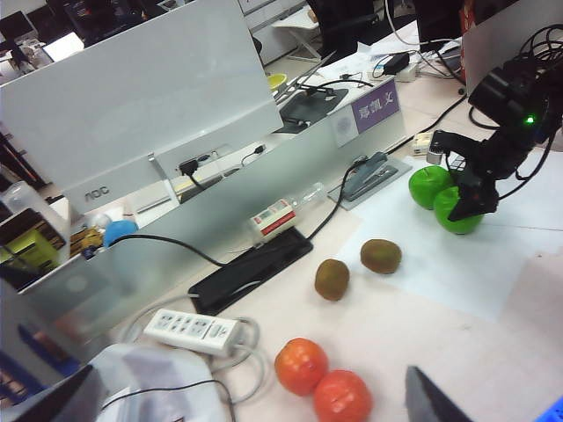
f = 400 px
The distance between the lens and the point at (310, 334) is 66.3 cm.
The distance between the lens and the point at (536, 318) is 55.8 cm.
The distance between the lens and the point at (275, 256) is 81.8 cm.
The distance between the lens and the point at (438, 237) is 72.3 cm.
